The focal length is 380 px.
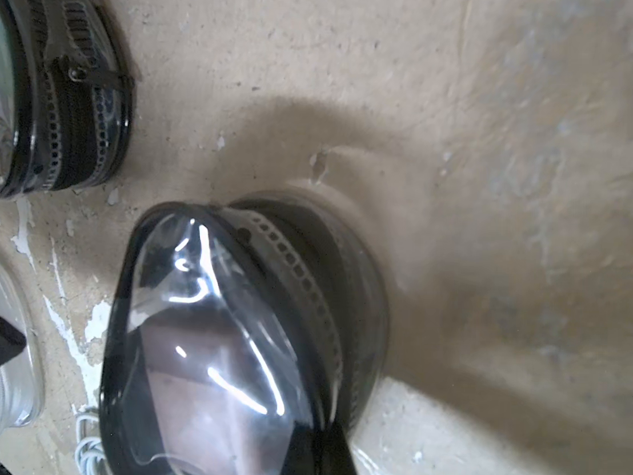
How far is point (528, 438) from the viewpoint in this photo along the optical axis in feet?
0.33

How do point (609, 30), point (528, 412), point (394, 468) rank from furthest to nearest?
point (394, 468) > point (528, 412) > point (609, 30)

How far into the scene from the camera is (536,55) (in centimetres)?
8.3

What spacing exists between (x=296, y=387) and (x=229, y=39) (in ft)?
0.32

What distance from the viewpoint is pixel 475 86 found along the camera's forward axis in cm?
8.9

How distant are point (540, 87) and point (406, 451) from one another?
9.9cm

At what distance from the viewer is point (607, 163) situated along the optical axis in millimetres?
81

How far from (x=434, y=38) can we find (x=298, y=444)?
0.304 ft

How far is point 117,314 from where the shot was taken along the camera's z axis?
0.355ft

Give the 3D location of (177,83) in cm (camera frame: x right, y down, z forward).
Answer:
(-4.9, -5.0, 13.3)

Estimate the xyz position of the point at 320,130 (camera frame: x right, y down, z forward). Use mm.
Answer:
(1, -29, 110)

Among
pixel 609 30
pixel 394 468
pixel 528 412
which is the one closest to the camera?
pixel 609 30

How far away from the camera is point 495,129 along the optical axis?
89mm

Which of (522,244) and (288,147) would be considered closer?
(522,244)

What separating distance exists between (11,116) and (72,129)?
0.056ft

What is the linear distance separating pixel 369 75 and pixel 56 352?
0.718 ft

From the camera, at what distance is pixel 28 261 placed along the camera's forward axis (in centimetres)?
21.0

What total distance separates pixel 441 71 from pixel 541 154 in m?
0.03

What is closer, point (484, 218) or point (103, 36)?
point (484, 218)

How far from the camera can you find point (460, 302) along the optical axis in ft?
0.33

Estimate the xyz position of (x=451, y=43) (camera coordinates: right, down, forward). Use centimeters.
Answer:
(3.2, -4.3, 9.0)

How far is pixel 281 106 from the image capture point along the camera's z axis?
0.377 ft
